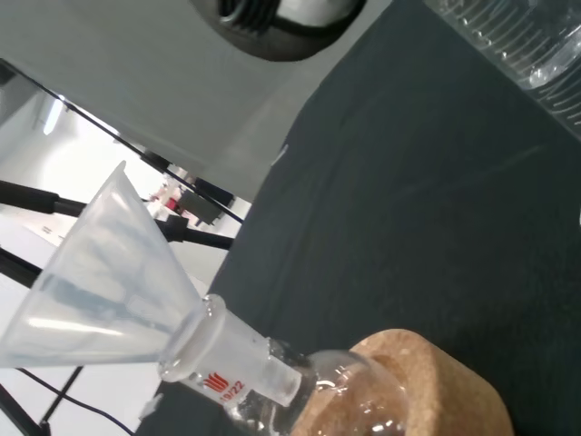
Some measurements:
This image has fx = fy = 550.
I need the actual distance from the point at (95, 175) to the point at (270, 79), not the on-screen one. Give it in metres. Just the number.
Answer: 3.899
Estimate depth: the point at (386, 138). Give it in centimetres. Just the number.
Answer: 42.7
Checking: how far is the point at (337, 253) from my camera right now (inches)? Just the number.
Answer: 14.5
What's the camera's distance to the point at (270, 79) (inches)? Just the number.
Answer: 72.1
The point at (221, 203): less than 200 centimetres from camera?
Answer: No.
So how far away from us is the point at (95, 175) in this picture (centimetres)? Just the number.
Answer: 529.3
